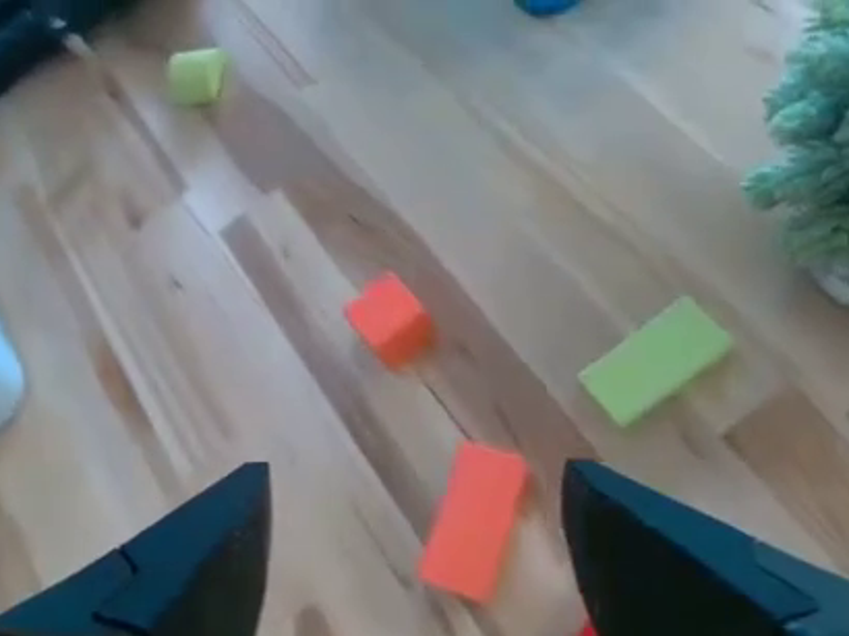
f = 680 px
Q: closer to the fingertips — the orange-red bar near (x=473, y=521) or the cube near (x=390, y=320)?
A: the orange-red bar
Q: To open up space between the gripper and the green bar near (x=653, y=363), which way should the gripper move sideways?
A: left
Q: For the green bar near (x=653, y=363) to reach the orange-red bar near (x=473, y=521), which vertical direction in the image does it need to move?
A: down
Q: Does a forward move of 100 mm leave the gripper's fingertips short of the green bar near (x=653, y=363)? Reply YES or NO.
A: YES
